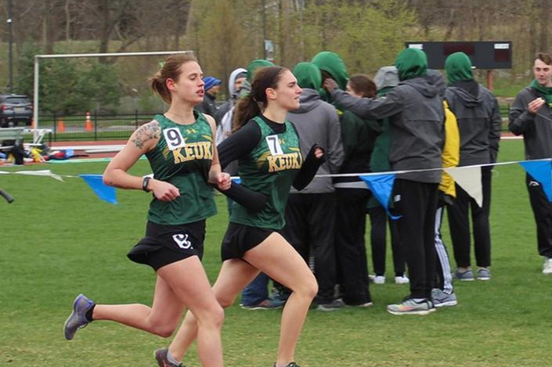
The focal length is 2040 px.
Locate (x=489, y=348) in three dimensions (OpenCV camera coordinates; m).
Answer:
(1.51, 1.16, 14.38)

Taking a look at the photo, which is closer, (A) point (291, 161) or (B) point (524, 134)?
(A) point (291, 161)

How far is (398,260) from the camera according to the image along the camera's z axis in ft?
64.0

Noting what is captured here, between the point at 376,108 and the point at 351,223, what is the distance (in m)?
1.58

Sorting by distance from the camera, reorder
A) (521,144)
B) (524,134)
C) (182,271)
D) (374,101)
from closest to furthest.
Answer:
(182,271) < (374,101) < (524,134) < (521,144)

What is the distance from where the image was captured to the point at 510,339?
1488 centimetres

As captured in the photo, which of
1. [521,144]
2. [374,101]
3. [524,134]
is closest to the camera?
[374,101]

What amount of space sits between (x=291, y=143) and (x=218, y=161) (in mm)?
1080

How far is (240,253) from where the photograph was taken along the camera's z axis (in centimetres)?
1207

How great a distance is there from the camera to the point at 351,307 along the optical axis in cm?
1752

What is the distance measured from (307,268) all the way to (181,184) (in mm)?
1204

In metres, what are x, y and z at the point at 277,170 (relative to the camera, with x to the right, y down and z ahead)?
(0.01, -0.08, 12.36)

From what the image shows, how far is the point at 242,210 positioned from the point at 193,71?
1.08 meters

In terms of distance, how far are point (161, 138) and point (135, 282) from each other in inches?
349

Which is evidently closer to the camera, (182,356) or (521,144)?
(182,356)

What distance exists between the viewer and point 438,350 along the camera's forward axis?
46.9 ft

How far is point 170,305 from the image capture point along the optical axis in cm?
1181

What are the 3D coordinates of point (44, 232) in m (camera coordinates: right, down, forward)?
(-3.12, 0.66, 27.49)

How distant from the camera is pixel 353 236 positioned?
1740 cm

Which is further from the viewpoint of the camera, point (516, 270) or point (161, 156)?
point (516, 270)

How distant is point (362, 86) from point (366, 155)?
0.62 m

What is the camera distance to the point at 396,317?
16.6 meters

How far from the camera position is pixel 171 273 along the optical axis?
1114 cm
